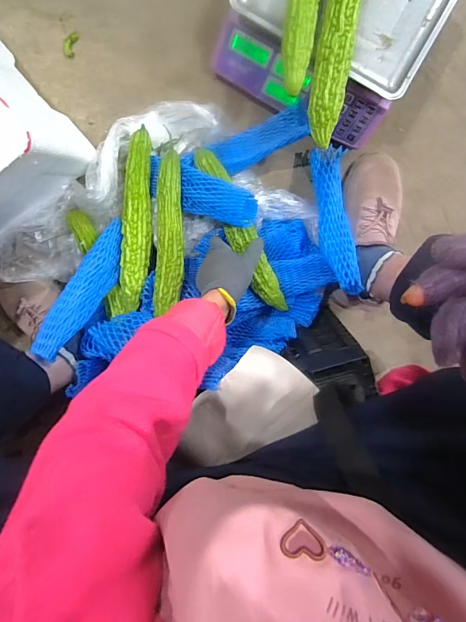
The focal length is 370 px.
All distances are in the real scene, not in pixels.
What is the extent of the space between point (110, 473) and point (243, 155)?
0.469 metres

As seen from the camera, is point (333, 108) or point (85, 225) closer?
point (333, 108)

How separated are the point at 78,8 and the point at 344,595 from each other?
760 mm

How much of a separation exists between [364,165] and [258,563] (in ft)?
1.775

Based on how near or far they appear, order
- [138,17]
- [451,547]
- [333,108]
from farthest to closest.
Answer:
1. [138,17]
2. [333,108]
3. [451,547]

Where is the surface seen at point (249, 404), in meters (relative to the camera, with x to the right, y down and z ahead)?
(0.022, 0.109, 0.489)

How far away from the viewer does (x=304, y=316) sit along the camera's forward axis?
23.72 inches

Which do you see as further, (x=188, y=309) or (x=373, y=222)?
(x=373, y=222)

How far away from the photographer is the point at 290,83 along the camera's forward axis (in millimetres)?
429

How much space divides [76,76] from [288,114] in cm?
35.3

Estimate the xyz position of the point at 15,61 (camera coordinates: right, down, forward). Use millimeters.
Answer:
(-348, -404, 540)

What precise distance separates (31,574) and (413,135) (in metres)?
0.686

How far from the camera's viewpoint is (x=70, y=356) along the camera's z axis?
58.8 cm

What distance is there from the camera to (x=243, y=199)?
513 millimetres

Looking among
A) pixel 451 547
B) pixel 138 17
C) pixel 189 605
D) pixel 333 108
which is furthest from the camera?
pixel 138 17

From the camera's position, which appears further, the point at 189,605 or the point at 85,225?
the point at 85,225

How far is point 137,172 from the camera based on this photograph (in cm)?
56.1

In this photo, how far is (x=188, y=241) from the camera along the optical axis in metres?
0.620

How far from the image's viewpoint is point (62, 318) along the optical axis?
531mm

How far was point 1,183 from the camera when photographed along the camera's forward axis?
42.0 centimetres

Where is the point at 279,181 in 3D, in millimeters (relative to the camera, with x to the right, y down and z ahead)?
(81, -230, 605)

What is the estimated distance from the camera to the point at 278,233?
581 millimetres

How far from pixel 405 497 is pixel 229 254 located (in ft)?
1.098
